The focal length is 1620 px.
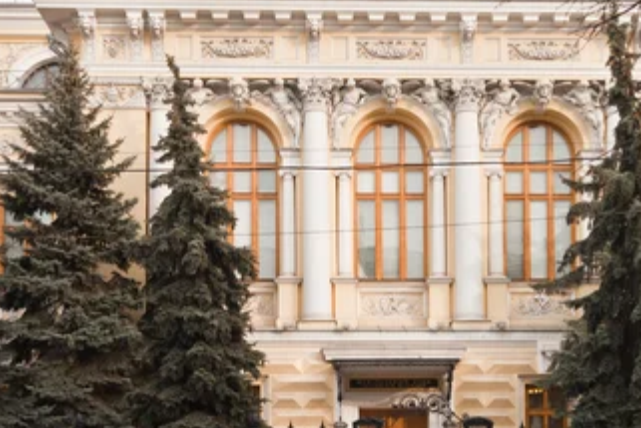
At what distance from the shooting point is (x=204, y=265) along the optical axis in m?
31.3

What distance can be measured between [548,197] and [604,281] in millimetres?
7517

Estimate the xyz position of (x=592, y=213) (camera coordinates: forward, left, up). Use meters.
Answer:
(30.98, -5.22, 0.02)

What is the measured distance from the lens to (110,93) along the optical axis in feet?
121

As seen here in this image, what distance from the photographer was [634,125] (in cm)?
2988

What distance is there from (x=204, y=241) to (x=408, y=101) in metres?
7.86

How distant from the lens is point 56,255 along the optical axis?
32838 millimetres

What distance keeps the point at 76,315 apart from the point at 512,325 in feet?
34.6

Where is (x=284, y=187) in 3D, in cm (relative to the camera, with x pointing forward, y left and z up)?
(3756, 83, 62)

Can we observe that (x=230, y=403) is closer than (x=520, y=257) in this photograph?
Yes

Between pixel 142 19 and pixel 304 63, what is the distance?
12.5ft

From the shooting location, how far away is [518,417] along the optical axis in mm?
36621

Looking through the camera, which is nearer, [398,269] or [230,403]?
[230,403]

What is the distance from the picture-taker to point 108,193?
3373cm

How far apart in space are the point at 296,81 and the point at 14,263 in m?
8.09

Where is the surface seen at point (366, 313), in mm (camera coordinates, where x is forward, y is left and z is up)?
(37459, -1061, -2278)

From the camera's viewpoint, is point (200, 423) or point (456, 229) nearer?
point (200, 423)

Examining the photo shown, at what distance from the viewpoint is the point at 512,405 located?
120ft

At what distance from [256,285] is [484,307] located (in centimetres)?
526

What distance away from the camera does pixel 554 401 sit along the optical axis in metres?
36.5

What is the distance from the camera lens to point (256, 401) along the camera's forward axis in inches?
1236
